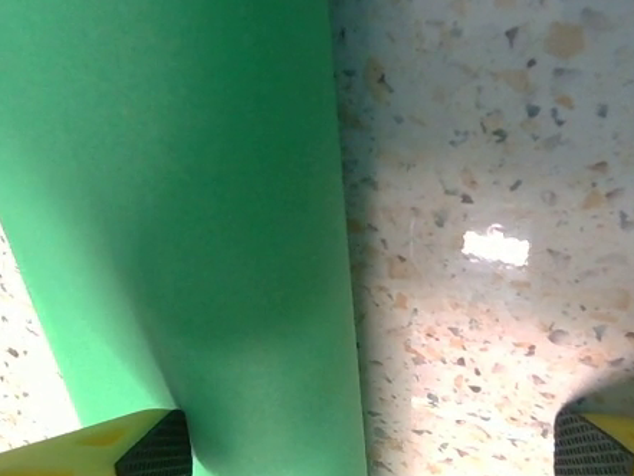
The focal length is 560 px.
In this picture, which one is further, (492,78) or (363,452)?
(363,452)

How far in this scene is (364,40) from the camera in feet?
0.239

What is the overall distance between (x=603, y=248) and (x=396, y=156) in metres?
0.031

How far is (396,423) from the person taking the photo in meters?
0.106

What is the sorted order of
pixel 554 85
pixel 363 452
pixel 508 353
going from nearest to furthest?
pixel 554 85 < pixel 508 353 < pixel 363 452

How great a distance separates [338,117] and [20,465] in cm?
6.1

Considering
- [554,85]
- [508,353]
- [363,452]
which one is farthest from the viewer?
[363,452]

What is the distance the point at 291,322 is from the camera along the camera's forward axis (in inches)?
3.36

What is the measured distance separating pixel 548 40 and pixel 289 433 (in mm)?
74

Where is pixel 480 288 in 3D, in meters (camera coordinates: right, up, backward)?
(0.025, -0.008, -0.083)

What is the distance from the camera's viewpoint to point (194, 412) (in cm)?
10.0

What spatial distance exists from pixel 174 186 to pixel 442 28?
0.138 feet

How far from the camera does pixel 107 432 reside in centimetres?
8.4

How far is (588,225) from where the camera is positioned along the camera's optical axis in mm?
71

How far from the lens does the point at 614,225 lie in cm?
7.0

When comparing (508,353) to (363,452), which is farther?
(363,452)

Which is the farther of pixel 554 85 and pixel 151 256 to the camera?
pixel 151 256

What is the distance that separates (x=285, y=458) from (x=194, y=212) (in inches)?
1.93

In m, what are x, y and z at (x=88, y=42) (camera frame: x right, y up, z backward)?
(-0.030, 0.026, -0.077)

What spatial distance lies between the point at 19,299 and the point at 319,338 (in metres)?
0.090

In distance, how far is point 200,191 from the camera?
79 mm

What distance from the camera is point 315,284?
0.275 ft

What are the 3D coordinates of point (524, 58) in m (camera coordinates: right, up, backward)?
(0.025, 0.022, -0.065)
